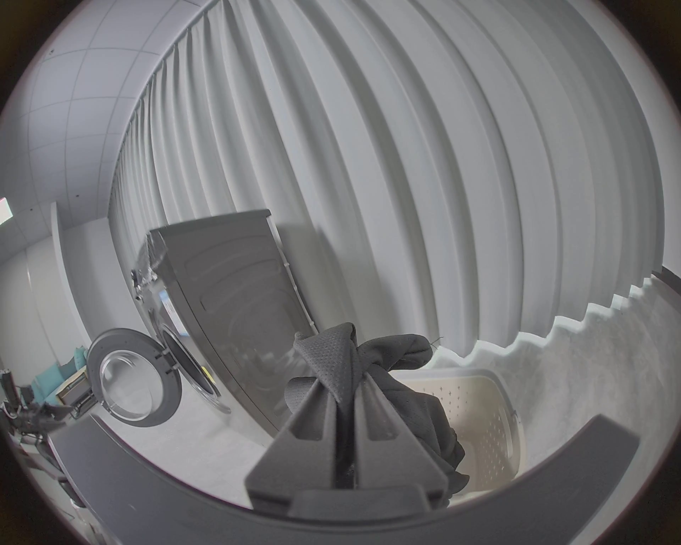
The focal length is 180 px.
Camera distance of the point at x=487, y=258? 56.4 centimetres.
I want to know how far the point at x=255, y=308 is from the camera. 48.8 centimetres.
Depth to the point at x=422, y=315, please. 69.5 centimetres.
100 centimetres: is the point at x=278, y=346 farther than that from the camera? No.
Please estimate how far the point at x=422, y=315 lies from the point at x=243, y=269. 66.6 centimetres.
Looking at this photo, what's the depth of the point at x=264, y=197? 73.0 centimetres.
